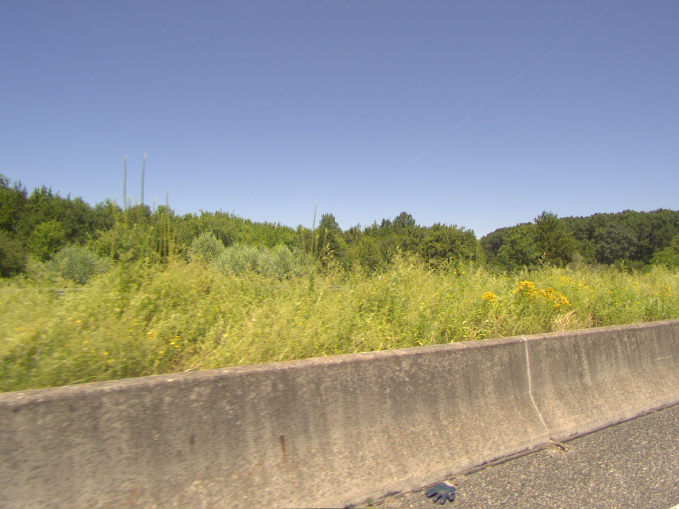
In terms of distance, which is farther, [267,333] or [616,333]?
[616,333]

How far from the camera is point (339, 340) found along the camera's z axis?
3.09 m

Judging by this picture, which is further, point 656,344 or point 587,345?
point 656,344

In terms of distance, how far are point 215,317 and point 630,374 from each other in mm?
4369

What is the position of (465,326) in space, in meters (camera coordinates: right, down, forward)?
(1.11, 0.61, 3.72)

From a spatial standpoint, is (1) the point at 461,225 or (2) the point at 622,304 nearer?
(2) the point at 622,304

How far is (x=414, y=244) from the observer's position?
182 ft

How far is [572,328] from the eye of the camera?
167 inches

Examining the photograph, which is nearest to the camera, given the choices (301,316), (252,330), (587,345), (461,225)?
(252,330)

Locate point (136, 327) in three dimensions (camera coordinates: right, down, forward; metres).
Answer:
(-1.51, 0.52, 3.06)

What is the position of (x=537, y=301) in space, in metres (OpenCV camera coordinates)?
(2.08, 0.48, 4.42)

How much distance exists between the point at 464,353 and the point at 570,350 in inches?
57.7

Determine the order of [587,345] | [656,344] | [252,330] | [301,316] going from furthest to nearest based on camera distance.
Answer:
[656,344], [587,345], [301,316], [252,330]

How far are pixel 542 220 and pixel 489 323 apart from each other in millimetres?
73740

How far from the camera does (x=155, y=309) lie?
3.25 m

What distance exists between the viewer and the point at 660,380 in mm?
4792

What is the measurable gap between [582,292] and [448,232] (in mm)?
55836

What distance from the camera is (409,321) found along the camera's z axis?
4014mm

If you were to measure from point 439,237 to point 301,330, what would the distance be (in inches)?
2263

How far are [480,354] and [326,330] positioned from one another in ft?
4.33

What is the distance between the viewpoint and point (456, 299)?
4.04 metres

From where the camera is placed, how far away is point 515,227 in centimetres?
6841

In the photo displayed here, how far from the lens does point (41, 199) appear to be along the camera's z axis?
50.8 meters
